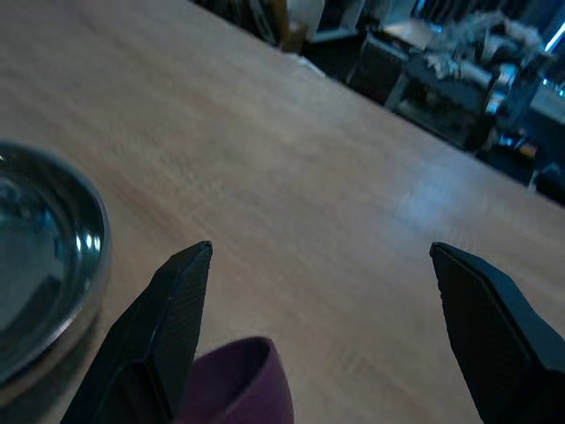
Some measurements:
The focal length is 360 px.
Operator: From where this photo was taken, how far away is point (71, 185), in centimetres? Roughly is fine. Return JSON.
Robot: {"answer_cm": 22}
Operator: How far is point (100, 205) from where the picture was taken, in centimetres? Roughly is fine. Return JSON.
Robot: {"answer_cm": 21}
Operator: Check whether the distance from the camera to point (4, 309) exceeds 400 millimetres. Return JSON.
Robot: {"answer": false}
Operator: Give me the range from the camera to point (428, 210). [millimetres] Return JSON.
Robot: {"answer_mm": 409}
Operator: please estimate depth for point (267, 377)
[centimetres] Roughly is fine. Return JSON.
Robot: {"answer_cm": 14}
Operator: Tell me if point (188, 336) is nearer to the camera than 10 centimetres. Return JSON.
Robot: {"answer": true}
